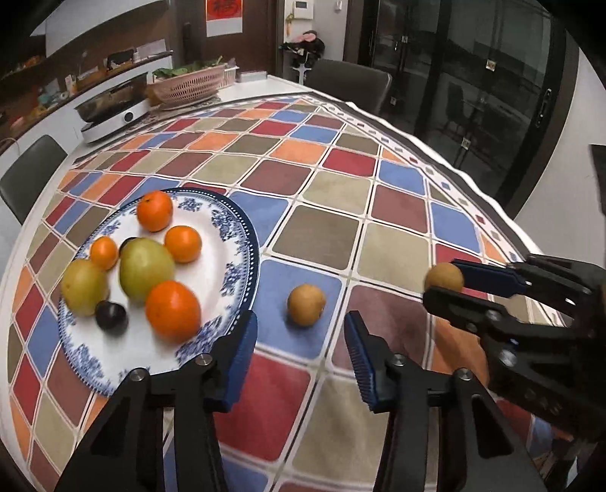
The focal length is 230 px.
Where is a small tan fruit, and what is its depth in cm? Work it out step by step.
Position in the image: (306, 303)
Edge pixels: (296, 323), (314, 285)
Apparent size = √((314 − 296)² + (323 − 285)²) = 42 px
Real size ≈ 2.7 cm
Distance = focal length × real size ÷ apparent size = 230 × 2.7 ÷ 42 = 14.8 cm
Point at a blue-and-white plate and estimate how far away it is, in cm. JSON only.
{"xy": [224, 277], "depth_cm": 16.9}
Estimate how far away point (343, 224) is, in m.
0.22
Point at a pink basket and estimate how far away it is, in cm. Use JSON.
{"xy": [194, 86], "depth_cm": 44.8}
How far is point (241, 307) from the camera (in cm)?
15.0
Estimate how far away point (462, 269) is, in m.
0.13
